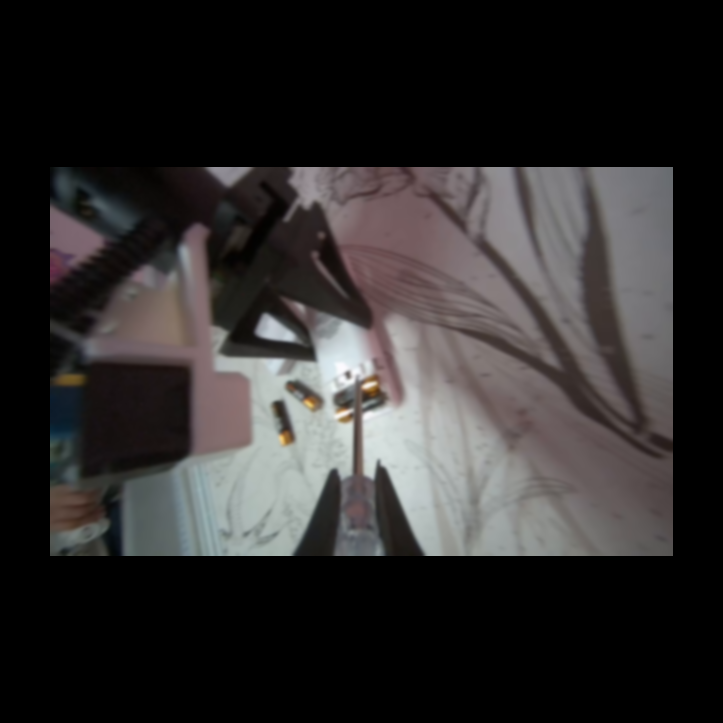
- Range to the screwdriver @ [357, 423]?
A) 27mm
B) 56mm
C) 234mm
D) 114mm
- D
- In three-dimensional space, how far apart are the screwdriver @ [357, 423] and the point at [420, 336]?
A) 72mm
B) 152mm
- A
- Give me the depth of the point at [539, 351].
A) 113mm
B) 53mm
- A
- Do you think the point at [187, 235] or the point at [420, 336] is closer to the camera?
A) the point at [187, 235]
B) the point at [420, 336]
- A
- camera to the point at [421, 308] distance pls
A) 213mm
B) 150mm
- B
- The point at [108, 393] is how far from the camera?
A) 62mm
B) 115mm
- A
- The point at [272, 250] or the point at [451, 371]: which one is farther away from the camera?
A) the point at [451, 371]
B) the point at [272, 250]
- A
